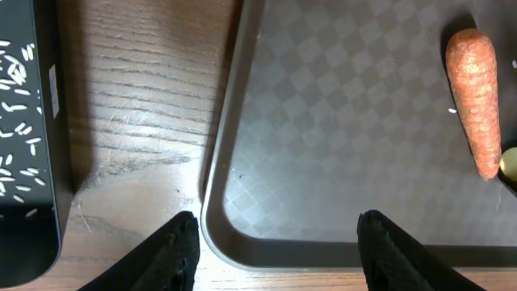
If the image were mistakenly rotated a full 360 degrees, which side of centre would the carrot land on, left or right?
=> right
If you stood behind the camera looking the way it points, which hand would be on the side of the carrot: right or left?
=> right
